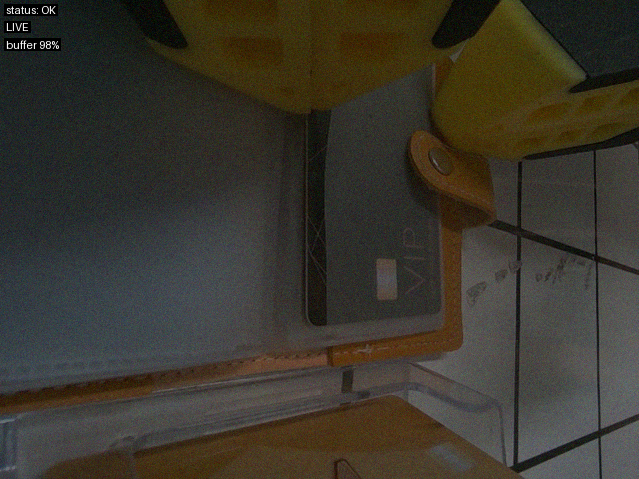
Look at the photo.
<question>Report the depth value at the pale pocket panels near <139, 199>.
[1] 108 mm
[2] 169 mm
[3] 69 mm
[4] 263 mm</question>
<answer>3</answer>
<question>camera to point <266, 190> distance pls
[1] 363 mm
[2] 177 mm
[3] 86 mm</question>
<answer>3</answer>
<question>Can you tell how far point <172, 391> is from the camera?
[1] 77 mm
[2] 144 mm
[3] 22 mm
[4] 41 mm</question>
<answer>1</answer>
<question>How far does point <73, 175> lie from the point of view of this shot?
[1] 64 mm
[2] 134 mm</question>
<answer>1</answer>
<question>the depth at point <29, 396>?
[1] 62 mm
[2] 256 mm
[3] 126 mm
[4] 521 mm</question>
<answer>1</answer>
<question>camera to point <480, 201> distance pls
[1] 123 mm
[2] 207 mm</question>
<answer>1</answer>
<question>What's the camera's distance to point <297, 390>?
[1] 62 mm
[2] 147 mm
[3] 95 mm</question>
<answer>3</answer>
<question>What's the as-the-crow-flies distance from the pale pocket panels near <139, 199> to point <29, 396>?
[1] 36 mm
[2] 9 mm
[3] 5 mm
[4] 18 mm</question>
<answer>1</answer>
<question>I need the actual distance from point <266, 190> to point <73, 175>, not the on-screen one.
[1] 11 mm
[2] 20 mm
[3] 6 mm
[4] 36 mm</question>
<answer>4</answer>
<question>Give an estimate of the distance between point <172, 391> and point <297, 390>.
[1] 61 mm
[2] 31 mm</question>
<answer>2</answer>
